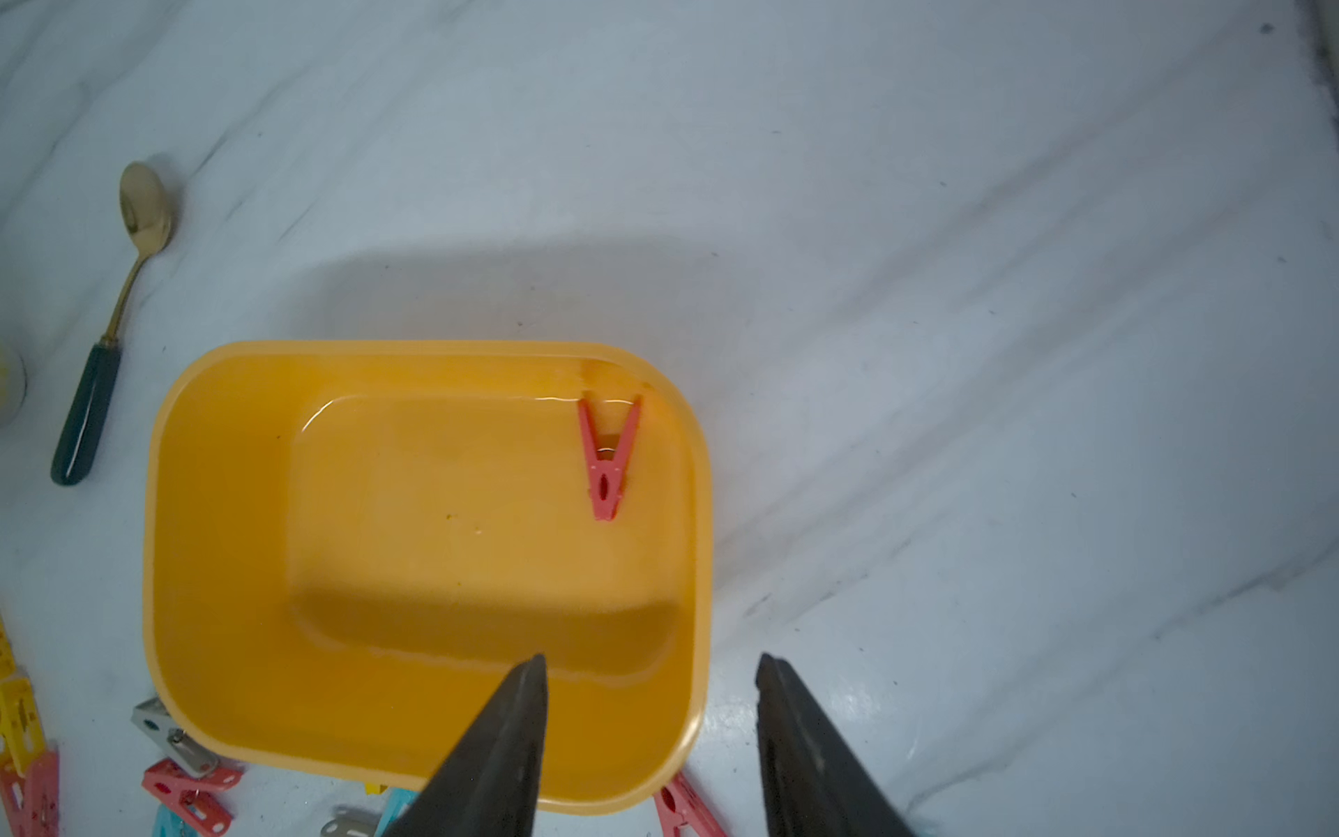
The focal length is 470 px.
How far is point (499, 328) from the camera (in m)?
0.25
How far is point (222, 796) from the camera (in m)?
0.27
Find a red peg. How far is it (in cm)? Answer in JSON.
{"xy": [681, 809], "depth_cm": 22.0}
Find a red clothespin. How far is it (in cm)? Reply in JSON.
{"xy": [183, 794], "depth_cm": 26.3}
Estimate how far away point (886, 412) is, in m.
0.22
